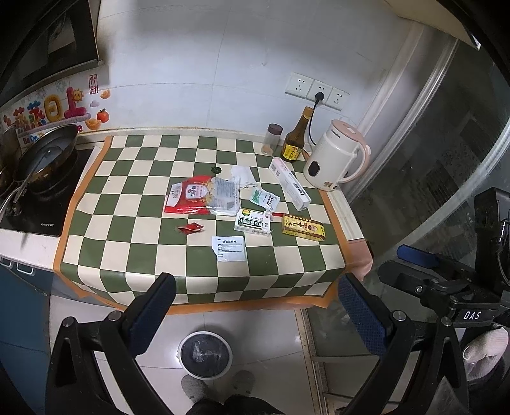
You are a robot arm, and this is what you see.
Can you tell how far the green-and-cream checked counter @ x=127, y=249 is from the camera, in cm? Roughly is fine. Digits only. 41
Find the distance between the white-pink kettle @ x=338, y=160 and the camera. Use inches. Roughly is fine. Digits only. 24
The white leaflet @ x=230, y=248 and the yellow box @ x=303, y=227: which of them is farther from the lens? yellow box
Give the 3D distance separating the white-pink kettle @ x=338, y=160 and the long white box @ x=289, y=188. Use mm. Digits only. 201
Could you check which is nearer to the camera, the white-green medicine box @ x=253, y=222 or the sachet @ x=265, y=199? white-green medicine box
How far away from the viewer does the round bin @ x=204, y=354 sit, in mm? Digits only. 861
